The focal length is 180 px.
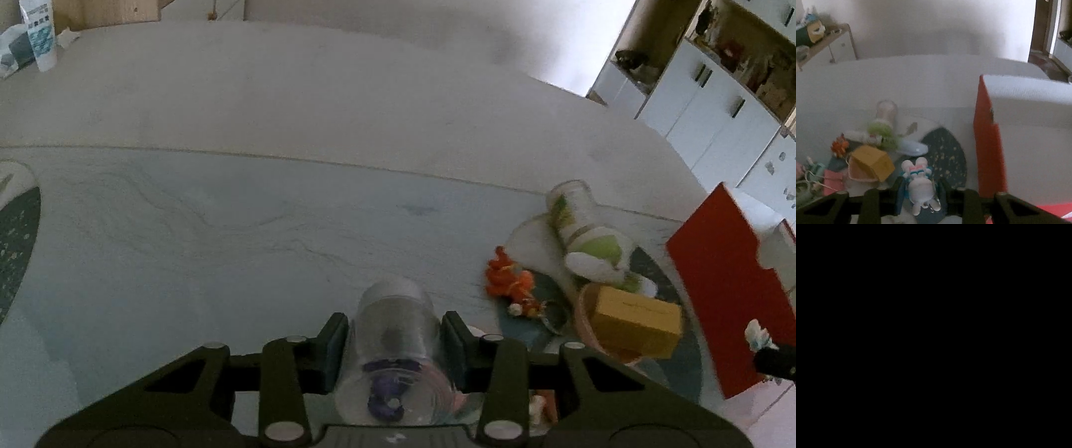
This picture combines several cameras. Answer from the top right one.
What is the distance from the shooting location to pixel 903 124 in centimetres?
36.1

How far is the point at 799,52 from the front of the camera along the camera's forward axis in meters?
0.70

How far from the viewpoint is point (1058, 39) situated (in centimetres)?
216.2

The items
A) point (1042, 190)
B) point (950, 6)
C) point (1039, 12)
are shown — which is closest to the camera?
point (1042, 190)

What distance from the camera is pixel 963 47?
121.4cm

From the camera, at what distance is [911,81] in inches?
19.11

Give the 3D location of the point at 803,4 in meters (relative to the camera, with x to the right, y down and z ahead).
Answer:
(-0.910, -0.838, 0.928)

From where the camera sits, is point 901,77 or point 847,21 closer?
point 901,77

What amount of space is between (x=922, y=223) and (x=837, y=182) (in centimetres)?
15.4

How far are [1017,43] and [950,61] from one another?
861 millimetres

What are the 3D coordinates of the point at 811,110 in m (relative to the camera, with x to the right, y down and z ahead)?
(-0.334, -0.017, 0.428)

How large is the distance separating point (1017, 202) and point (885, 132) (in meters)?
0.27

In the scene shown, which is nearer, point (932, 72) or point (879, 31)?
point (932, 72)

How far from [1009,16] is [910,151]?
1162mm

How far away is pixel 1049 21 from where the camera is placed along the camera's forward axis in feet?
7.16

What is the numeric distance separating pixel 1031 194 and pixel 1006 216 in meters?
0.22

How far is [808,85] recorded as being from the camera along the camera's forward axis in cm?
54.8

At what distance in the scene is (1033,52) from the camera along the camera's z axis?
99.26 inches

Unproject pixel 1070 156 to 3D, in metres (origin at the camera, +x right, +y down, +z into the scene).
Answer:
(0.262, 0.072, 0.277)

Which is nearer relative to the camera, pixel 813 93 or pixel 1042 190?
pixel 1042 190

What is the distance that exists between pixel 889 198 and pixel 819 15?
1436mm

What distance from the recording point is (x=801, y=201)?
0.725 feet

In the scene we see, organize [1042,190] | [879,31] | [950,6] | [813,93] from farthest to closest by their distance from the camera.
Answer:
[879,31], [950,6], [813,93], [1042,190]
